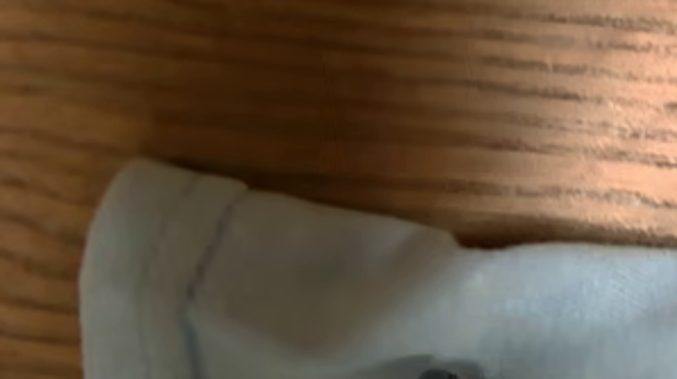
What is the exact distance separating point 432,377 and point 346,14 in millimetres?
50

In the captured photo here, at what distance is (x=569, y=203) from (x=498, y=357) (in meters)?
0.024

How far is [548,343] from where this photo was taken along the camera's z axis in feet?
0.336

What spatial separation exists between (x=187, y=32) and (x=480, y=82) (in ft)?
0.138

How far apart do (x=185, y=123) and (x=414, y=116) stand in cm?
3.3

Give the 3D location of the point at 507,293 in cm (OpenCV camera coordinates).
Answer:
(2.4, 1.5, 10.2)

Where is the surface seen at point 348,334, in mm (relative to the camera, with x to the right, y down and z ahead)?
(2, 20, 106)

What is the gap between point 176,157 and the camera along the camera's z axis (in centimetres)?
11.1

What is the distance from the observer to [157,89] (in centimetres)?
11.0

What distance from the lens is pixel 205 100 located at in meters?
0.109

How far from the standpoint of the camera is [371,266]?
4.17 inches

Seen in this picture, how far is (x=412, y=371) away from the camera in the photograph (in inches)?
4.18

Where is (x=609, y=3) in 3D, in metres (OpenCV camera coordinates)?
(0.038, -0.026, 0.097)

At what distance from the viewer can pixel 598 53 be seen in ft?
0.322

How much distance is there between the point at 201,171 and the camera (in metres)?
0.110

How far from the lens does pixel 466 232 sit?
104 mm

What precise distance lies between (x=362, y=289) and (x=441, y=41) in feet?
0.120

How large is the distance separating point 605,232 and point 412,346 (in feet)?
0.104
